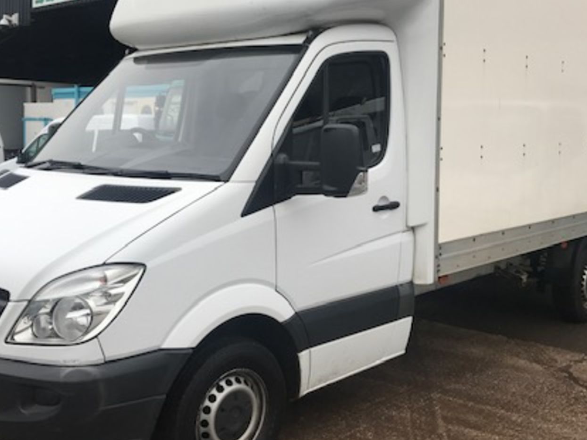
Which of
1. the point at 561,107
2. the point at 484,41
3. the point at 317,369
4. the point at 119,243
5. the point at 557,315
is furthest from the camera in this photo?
the point at 557,315

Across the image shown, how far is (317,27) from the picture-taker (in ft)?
12.9

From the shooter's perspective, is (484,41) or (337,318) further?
(484,41)

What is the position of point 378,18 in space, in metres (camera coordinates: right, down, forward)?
(0.49, -1.17, 4.23)

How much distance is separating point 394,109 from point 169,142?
1.34m

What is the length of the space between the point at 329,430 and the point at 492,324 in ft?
9.94

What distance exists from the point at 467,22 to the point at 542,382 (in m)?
2.62

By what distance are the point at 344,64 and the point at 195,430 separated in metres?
2.06

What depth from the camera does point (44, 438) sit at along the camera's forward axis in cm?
307

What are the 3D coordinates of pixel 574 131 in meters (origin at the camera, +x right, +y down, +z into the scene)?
(2.22, -0.71, 5.84)

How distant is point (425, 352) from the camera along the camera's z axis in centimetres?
594

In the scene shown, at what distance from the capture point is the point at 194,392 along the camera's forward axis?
335 cm

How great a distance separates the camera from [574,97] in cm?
580

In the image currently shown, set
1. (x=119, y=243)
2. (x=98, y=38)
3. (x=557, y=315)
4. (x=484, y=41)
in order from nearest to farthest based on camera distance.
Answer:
(x=119, y=243), (x=484, y=41), (x=557, y=315), (x=98, y=38)

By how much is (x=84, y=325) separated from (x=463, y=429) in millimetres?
2490

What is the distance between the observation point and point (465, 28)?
4.54 m

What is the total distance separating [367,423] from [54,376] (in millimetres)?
2155

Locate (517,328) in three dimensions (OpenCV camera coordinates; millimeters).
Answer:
(2039, 983, 6789)

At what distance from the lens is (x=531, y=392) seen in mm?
5146

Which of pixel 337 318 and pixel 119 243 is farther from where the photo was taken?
pixel 337 318

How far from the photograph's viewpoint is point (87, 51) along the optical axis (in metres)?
27.2

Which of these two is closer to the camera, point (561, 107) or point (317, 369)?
point (317, 369)

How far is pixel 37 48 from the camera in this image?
87.5ft
